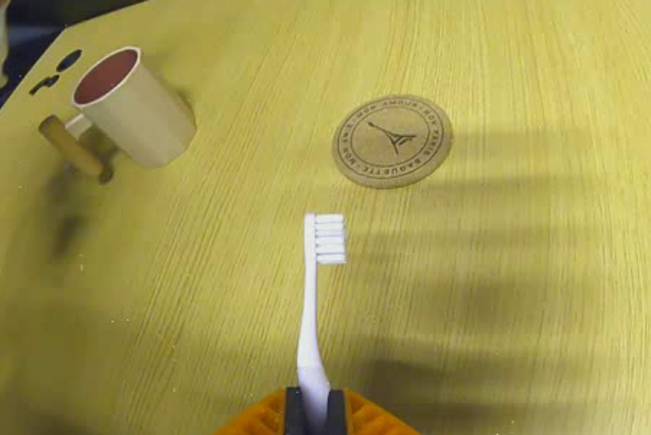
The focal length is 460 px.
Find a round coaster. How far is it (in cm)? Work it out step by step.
Position in the image: (393, 138)
Endpoints: (334, 142), (451, 142)
Size in the image = 451 − 334 = 117 px
Physical size ≈ 9.2 cm
Distance from the camera = focal length × physical size ÷ size in the image = 460 × 9.2 ÷ 117 = 36.2 cm
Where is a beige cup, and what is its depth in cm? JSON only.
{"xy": [124, 101], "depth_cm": 36.6}
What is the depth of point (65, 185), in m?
0.477
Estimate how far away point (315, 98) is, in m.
0.408
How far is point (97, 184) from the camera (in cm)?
45.4
